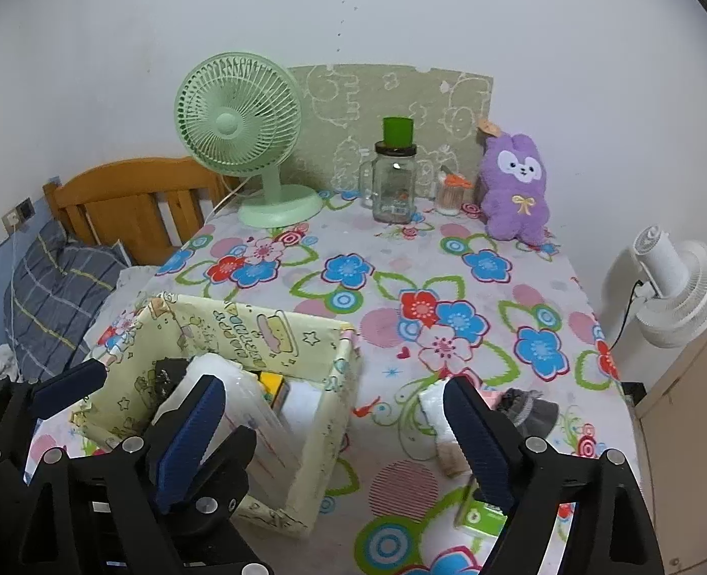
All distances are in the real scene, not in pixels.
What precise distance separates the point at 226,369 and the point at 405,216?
407 mm

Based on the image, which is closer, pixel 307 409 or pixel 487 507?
pixel 487 507

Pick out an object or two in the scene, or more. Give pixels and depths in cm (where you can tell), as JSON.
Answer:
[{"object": "pale yellow fabric basket", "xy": [321, 405], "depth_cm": 18.3}, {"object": "white fan", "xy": [676, 298]}, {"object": "small green box", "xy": [481, 516], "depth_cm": 17.5}, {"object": "green lid", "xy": [398, 132], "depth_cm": 45.9}, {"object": "purple plush", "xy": [516, 187], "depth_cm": 47.9}, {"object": "green desk fan", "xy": [240, 126], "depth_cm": 39.3}]

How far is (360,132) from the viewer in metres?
0.588

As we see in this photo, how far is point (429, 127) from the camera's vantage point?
21.91 inches

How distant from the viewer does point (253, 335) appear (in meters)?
0.260

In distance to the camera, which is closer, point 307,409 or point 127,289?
point 307,409

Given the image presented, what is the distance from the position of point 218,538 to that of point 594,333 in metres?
0.471

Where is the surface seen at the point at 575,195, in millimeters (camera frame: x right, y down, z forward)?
(511, -211, 559)

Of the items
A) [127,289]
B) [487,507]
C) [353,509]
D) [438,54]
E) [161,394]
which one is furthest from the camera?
[127,289]

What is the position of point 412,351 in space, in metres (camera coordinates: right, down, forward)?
(0.065, 0.070, 0.334)

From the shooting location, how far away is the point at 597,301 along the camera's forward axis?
0.709 m

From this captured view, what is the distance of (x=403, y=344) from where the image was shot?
0.342 meters

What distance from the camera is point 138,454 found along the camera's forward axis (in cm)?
5.9

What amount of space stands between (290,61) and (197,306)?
53.9 centimetres

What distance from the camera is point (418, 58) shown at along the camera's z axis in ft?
1.539

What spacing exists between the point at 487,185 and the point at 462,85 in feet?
0.680

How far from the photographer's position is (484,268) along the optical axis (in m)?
0.451
